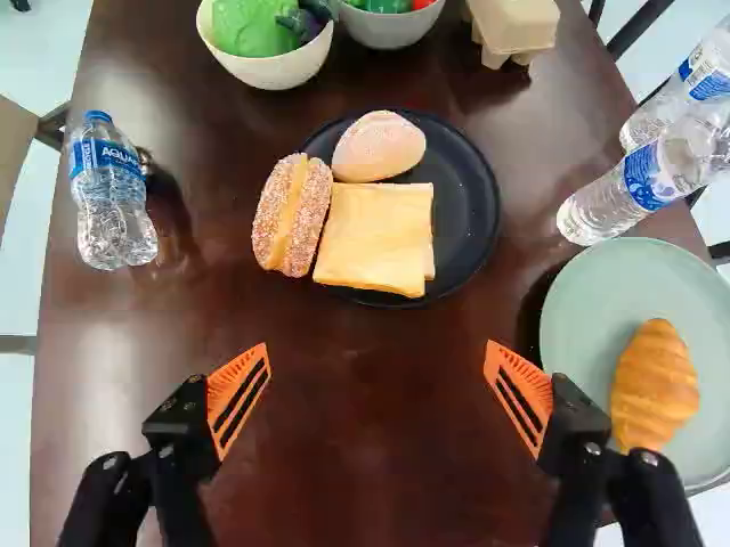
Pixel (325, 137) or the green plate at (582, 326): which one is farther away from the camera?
Pixel (325, 137).
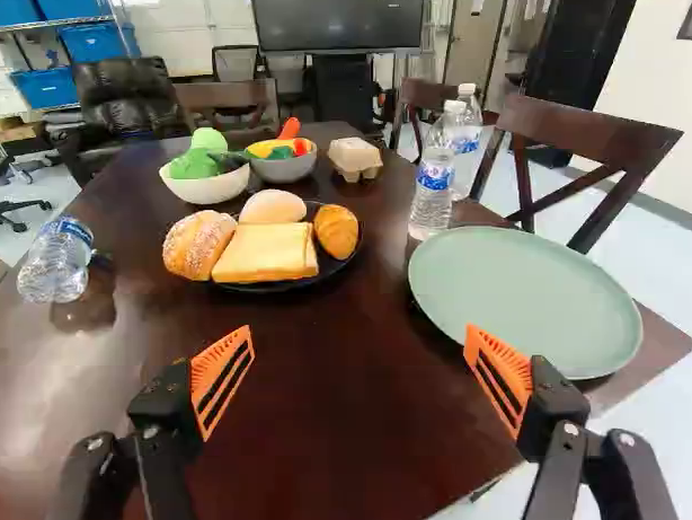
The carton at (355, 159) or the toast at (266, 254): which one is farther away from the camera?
The carton.
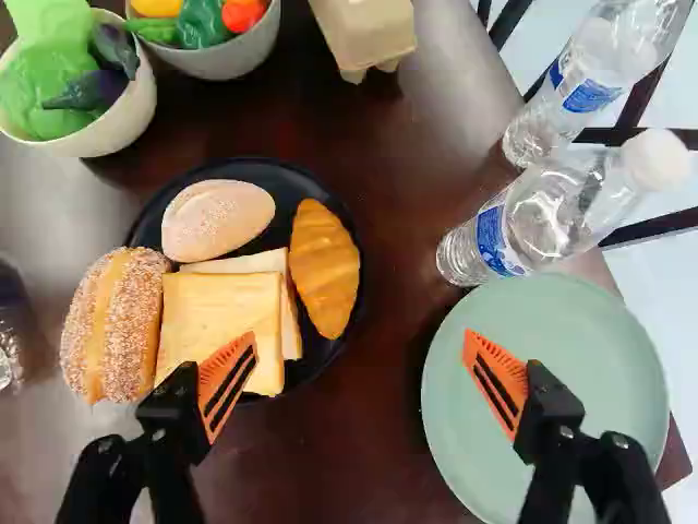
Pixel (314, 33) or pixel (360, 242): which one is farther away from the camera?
Pixel (314, 33).
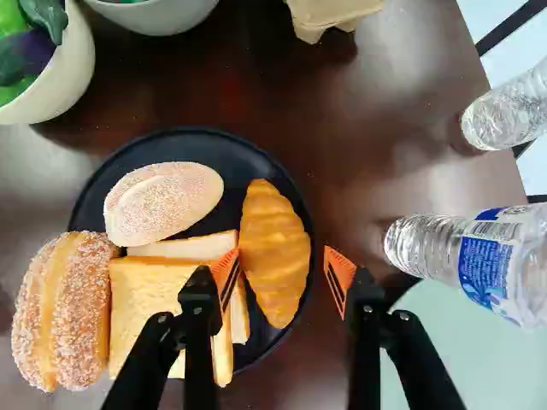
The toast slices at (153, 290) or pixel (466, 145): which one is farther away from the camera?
Pixel (466, 145).
